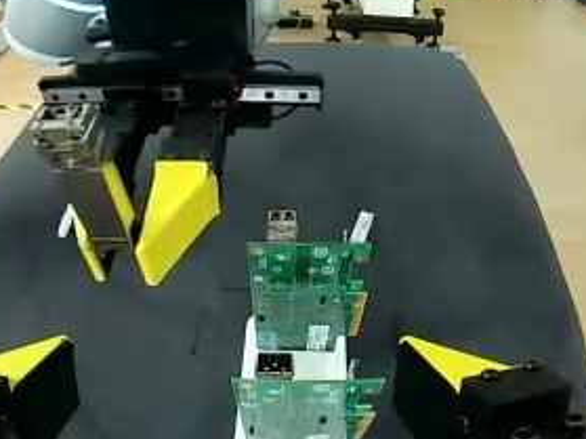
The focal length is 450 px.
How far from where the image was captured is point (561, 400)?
2.56 inches

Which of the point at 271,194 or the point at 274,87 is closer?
the point at 274,87

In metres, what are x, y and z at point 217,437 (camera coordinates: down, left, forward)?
(0.161, 0.052, 0.292)

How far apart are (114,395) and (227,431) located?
9.4 cm

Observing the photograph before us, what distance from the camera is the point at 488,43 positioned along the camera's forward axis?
235.7cm

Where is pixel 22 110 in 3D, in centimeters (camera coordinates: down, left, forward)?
(-56.1, 141.5, 196.3)

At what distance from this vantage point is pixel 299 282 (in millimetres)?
252

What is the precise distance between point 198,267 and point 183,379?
0.365 ft

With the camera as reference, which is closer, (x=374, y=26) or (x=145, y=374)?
(x=145, y=374)

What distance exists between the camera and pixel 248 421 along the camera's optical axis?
0.216 m

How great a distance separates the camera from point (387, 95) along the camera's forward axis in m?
0.600

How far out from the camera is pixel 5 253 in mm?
401

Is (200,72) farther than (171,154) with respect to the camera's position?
Yes

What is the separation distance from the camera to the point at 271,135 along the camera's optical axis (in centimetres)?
53.8

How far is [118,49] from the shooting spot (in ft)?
0.614

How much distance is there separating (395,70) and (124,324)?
1.749 ft

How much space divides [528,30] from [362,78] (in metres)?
2.688

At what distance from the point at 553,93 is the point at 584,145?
1.430ft

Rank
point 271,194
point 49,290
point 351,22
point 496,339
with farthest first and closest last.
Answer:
point 351,22
point 271,194
point 49,290
point 496,339

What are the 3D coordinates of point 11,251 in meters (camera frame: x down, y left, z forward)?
(0.038, 0.297, 0.403)

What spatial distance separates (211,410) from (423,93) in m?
0.509

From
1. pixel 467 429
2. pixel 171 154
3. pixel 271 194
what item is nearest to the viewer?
pixel 467 429

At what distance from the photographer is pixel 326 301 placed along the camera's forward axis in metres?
0.265
